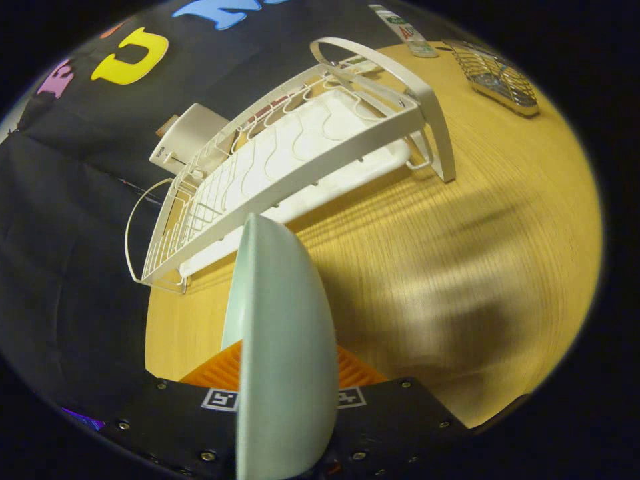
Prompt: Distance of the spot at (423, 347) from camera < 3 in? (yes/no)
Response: No.

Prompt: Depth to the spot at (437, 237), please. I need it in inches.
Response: 5.7

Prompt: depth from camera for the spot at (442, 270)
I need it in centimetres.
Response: 13.3

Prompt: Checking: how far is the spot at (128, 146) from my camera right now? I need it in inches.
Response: 20.9

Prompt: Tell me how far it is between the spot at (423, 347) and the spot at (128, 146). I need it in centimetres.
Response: 104.5

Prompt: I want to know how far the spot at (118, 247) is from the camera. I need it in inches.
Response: 24.3

